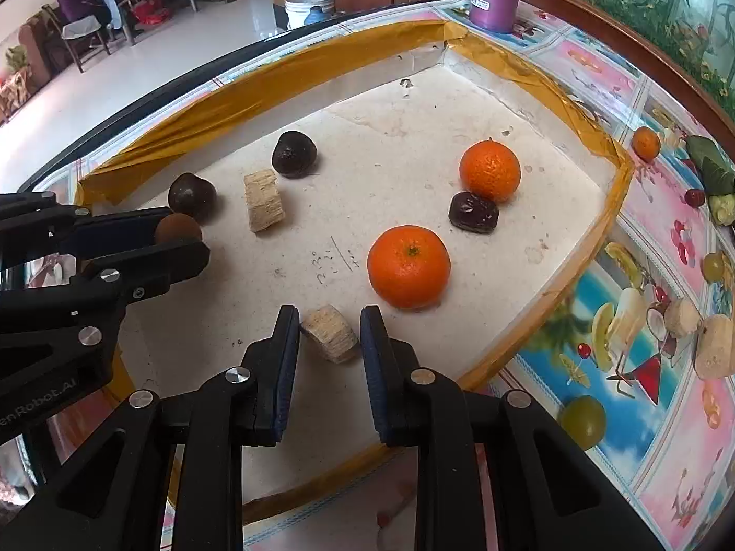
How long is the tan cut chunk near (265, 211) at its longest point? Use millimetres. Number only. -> 27
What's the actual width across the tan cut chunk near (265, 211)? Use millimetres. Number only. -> 16
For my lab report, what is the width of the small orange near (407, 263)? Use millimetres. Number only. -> 33
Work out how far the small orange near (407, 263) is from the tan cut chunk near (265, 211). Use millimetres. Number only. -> 70
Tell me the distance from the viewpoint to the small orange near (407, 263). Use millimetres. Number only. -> 120
